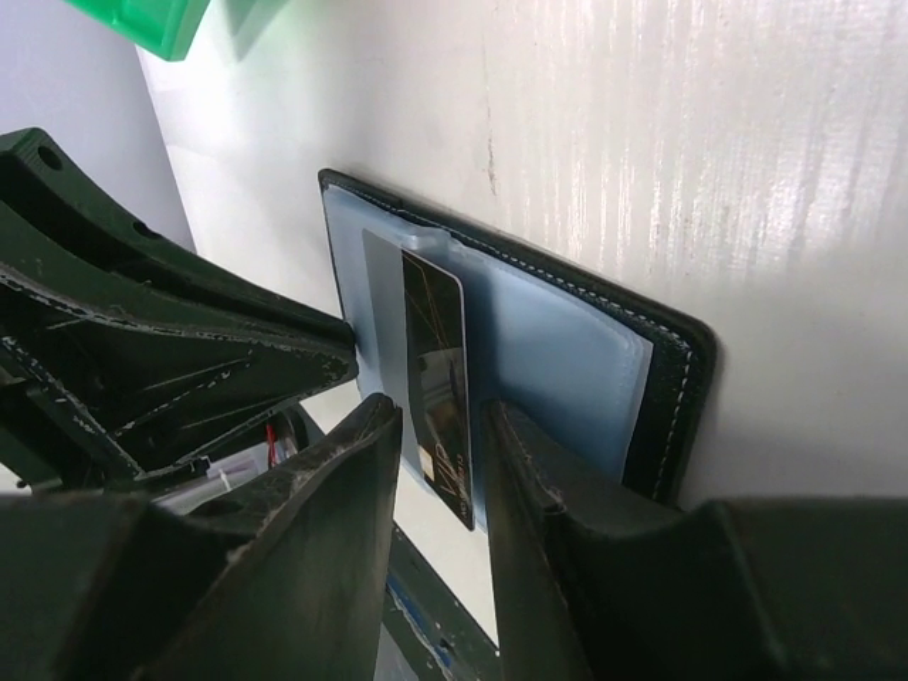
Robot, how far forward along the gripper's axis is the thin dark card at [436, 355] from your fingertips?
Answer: 1.0 cm
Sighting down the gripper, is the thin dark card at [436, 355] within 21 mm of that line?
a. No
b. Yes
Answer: b. Yes
